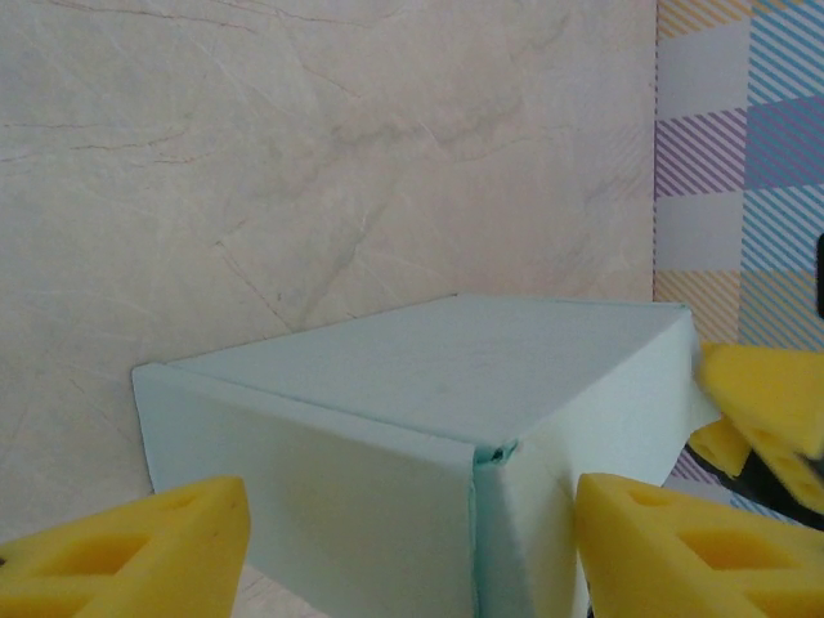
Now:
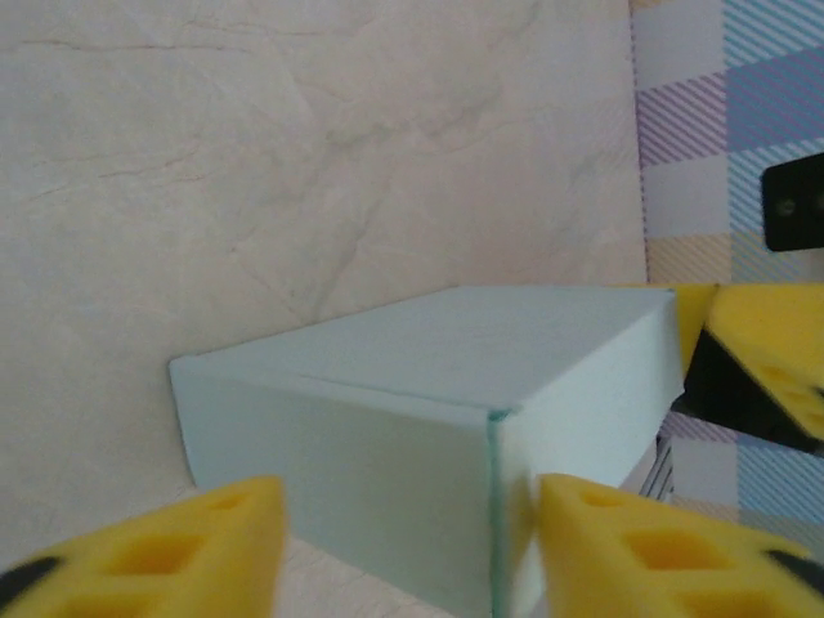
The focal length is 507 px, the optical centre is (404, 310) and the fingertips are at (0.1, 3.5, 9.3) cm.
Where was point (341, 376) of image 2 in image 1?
[321, 396]
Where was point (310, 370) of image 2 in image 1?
[287, 385]
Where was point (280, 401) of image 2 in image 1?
[248, 418]
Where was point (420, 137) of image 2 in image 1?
[432, 142]
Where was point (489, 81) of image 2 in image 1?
[509, 93]
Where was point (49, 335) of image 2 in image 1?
out of view
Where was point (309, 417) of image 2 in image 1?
[280, 441]
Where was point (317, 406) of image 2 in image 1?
[290, 429]
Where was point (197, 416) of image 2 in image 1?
[158, 425]
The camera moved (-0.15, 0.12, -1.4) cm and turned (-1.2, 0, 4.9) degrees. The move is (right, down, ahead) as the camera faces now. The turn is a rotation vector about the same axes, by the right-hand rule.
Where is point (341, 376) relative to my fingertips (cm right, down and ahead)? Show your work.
In image 1: (321, 396)
Lens distortion: small
Corrected for the turn = (321, 396) rotated by (1.2, 0, -4.9) degrees = (328, 392)
Parallax in y = 392 − 376 = 16 px
Pixels from centre = 392 − 310 = 82 px
Depth = (focal length × move down − pixels from centre × move ahead) ÷ parallax = (507 × 0.12 − 82 × (-1.4)) ÷ 16 = (60.84 − (-114.8)) ÷ 16 = 175.64 ÷ 16 = 11.0 cm
Right of the camera = (x − centre x) × depth ÷ focal length = (341 − 404) × 11.0 ÷ 507 = -1.4 cm
Down from the camera = (y − centre y) × depth ÷ focal length = (376 − 310) × 11.0 ÷ 507 = 1.4 cm
From the fingertips = (right, down, depth) − fingertips = (-1.4, 1.4, 11.0) − (0.1, 3.5, 9.3) = (-1.5, -2.1, 1.7) cm
Is that point where the fingertips would close? no
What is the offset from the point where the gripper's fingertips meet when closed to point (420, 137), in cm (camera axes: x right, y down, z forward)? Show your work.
In image 1: (432, 142)
Lens distortion: small
Corrected for the turn = (432, 142) rotated by (1.2, 0, -4.9) degrees = (417, 128)
Parallax in y = 128 − 137 = -9 px, too small to triangulate
Depth by eye ≈ 23.8 cm
Right of the camera = (x − centre x) × depth ÷ focal length = (420 − 404) × 23.8 ÷ 507 = 0.8 cm
Down from the camera = (y − centre y) × depth ÷ focal length = (137 − 310) × 23.8 ÷ 507 = -8.1 cm
From the fingertips = (right, down, depth) − fingertips = (0.8, -8.1, 23.8) − (0.1, 3.5, 9.3) = (0.7, -11.6, 14.5) cm
Is that point where the fingertips would close? no
